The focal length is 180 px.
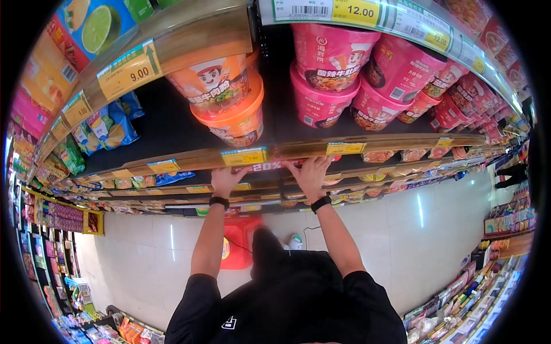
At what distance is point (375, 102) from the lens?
242 mm

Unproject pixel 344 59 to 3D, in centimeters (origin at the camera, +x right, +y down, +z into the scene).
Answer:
(8.0, -12.4, 16.1)

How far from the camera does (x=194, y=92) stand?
169 millimetres

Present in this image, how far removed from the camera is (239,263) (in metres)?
0.94

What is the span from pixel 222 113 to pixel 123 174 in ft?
1.48

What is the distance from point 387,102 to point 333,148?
14.4 cm

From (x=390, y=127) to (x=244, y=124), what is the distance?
0.34 meters

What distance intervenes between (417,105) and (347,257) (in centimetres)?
39.5

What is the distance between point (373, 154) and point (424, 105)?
0.945 feet

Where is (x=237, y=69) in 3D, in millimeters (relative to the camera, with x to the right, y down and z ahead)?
(-41, -110, 172)

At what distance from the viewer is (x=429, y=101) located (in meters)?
0.23

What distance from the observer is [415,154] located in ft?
1.68

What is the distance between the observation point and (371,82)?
0.731ft

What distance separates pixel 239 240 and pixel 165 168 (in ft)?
2.42

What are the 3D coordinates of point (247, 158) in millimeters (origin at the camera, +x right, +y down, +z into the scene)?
(-51, -19, 345)

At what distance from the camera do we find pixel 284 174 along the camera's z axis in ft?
1.88

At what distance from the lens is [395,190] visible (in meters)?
1.22

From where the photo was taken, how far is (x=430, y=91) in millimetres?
206
